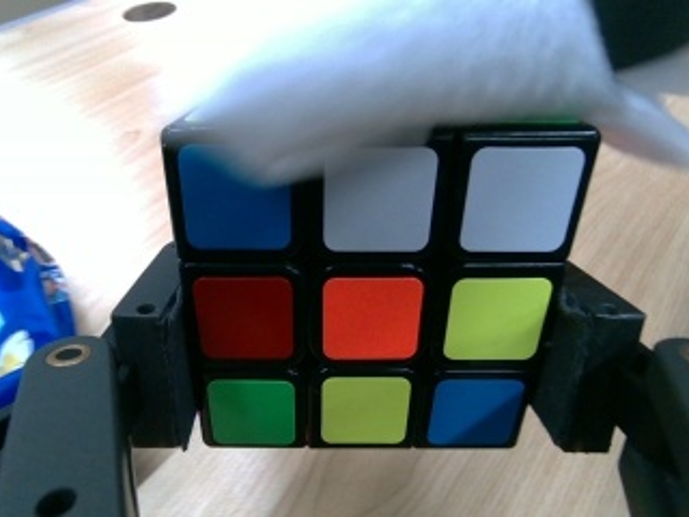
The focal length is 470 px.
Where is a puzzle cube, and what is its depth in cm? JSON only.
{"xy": [380, 287], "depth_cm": 7.3}
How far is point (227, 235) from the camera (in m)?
0.071
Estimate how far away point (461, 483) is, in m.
0.140
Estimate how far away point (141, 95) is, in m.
0.316
